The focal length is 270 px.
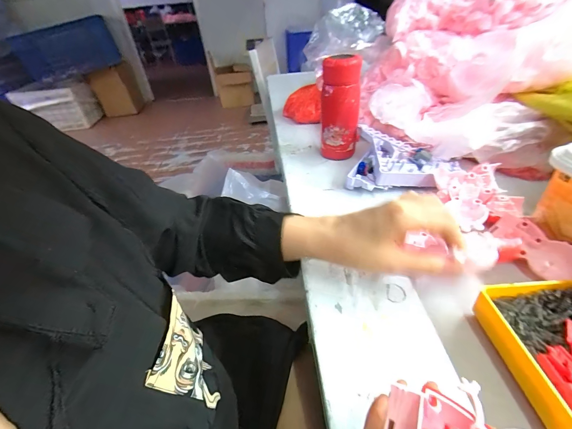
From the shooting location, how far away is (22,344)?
0.138 m

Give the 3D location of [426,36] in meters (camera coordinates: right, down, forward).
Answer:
(0.274, -0.347, 0.532)

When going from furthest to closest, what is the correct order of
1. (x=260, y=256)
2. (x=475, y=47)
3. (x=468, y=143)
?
(x=475, y=47), (x=468, y=143), (x=260, y=256)

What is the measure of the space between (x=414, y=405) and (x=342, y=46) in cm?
52.5

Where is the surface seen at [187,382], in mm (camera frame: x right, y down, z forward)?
(-83, 141, 230)

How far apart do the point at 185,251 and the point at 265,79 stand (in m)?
1.138

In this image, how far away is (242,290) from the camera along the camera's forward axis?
0.706 m

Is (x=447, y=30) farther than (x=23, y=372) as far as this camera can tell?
Yes

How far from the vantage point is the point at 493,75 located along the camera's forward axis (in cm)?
40.0

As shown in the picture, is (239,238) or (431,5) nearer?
(239,238)

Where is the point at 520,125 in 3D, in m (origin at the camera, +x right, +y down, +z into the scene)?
(0.346, -0.132, 0.404)

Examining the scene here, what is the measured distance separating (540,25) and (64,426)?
69.8cm

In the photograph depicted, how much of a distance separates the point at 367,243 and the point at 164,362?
0.200m

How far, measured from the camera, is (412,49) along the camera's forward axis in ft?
1.762

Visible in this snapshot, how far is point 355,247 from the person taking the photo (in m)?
0.266

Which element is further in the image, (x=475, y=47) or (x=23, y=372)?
(x=475, y=47)

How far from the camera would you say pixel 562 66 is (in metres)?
0.408

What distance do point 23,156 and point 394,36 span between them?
65.1 cm

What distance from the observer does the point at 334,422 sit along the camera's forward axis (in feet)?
0.710

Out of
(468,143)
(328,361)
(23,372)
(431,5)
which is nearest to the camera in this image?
(23,372)

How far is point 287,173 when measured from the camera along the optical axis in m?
0.530

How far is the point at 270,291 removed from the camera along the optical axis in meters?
0.698

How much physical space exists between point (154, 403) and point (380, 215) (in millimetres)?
240
